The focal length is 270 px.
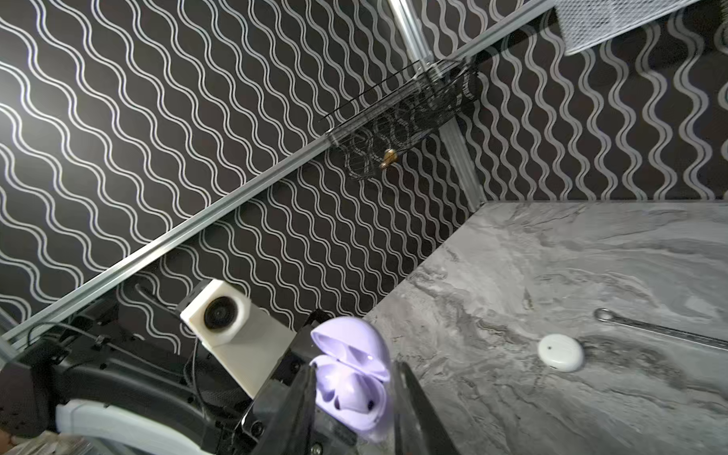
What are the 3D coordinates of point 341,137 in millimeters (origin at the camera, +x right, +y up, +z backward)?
(-58, 206, -648)

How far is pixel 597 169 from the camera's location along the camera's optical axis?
59.7 centimetres

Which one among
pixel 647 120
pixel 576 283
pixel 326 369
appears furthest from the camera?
pixel 647 120

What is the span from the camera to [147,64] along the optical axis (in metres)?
0.476

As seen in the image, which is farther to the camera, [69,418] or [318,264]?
[318,264]

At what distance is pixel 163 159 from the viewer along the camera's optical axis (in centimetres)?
50.1

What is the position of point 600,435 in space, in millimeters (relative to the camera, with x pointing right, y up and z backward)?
(250, -205, -295)

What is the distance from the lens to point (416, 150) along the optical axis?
791mm

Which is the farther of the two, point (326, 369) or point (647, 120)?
point (647, 120)

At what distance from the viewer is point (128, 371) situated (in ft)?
0.858

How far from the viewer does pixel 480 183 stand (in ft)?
2.846

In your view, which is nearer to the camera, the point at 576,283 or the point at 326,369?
the point at 326,369

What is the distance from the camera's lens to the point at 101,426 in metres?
0.264

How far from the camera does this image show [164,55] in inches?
19.18

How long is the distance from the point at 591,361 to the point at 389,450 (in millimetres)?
291

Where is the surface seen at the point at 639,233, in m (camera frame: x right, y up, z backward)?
(0.469, -0.009, -0.475)

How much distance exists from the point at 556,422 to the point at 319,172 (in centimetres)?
58.1

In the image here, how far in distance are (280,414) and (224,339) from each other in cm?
13.1

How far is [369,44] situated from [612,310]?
720 mm

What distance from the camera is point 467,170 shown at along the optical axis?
86.0 cm

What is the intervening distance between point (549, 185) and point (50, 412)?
0.938 m

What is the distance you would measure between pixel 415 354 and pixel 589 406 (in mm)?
246

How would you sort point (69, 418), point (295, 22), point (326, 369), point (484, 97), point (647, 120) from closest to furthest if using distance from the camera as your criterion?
1. point (326, 369)
2. point (69, 418)
3. point (647, 120)
4. point (295, 22)
5. point (484, 97)
